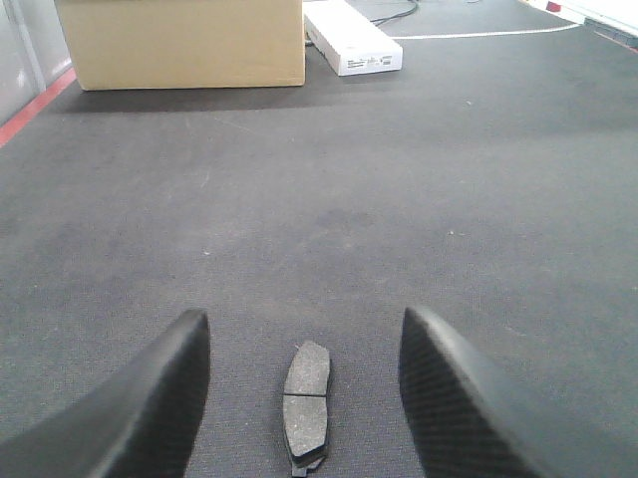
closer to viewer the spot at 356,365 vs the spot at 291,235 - the spot at 356,365
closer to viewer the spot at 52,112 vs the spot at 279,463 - the spot at 279,463
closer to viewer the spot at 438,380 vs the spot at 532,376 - the spot at 438,380
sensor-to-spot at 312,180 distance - 26.3 inches
